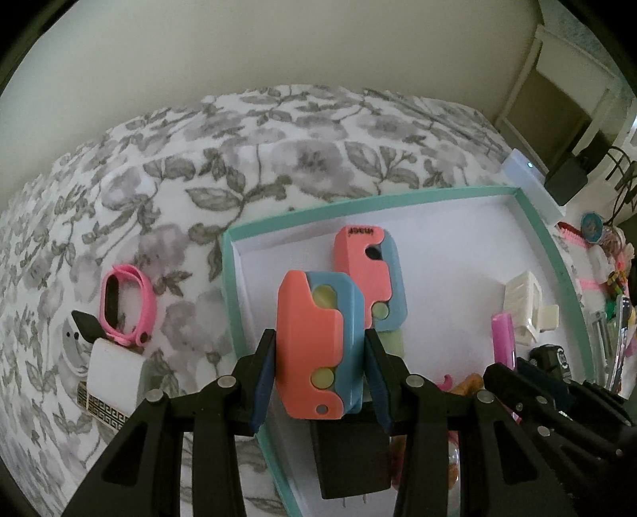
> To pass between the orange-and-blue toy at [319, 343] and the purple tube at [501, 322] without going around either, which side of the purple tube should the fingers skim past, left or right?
Left
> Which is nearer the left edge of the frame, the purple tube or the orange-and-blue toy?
The orange-and-blue toy
